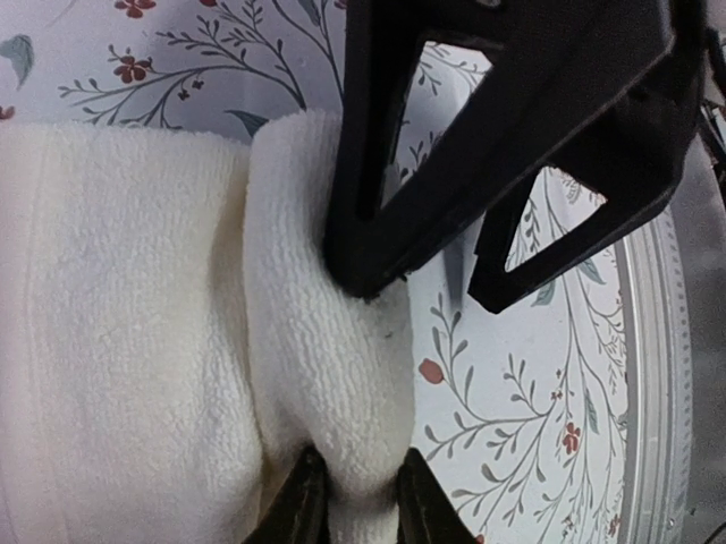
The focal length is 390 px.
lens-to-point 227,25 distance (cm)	12.4
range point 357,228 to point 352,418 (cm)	3.9
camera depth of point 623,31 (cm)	3.7
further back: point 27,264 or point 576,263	point 576,263
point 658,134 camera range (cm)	7.6
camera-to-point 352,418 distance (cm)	7.6
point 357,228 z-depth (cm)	7.7
